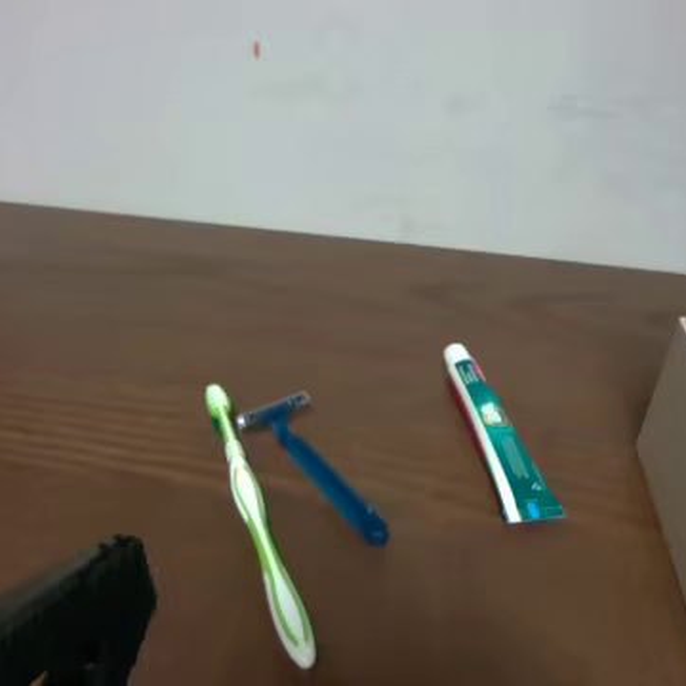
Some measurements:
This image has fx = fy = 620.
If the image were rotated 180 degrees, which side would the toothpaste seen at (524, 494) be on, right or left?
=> Left
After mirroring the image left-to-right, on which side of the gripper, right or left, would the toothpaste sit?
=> Left
